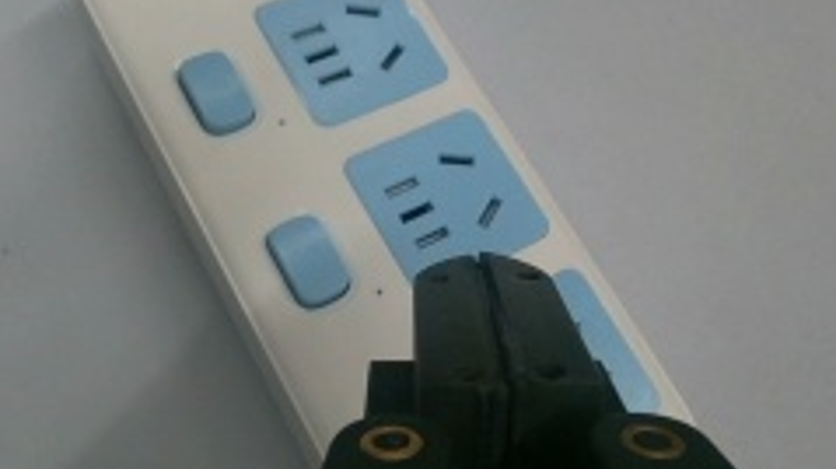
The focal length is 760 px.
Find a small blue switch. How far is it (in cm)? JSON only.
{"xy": [299, 243], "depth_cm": 15.4}
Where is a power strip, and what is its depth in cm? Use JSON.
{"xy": [348, 173], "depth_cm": 16.1}
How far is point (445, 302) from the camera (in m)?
0.092
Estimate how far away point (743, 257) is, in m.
0.206
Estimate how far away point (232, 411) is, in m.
0.167
